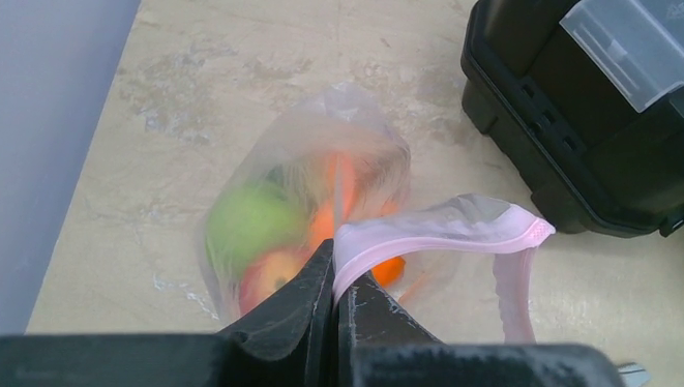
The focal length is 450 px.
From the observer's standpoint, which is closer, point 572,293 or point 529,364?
point 529,364

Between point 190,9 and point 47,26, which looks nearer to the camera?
point 47,26

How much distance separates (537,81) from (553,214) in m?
0.141

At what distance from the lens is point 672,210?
0.951 feet

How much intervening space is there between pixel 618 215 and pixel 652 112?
0.308ft

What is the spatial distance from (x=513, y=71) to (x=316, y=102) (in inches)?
8.00

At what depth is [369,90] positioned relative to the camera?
0.463 metres

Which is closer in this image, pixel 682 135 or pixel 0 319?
pixel 682 135

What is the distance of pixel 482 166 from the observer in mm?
435

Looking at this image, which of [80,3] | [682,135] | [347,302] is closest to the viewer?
[347,302]

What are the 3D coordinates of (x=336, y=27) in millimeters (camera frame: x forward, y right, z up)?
(484, -5, 182)

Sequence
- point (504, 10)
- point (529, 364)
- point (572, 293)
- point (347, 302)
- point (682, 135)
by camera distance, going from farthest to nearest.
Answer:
point (572, 293)
point (504, 10)
point (682, 135)
point (347, 302)
point (529, 364)

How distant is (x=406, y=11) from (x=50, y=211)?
0.419 meters

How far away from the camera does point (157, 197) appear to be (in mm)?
445

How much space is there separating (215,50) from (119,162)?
154 mm

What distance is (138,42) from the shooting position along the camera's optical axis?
492 millimetres

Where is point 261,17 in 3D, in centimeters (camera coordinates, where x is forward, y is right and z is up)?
(49.2, -8.9, 19.6)

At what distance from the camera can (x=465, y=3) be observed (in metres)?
0.484

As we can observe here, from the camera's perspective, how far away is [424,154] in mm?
442

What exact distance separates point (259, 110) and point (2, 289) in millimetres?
283

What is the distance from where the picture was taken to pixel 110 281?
0.427 m

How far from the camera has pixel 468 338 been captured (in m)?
0.396

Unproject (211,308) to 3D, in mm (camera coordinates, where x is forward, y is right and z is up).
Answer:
(415, -117, -104)
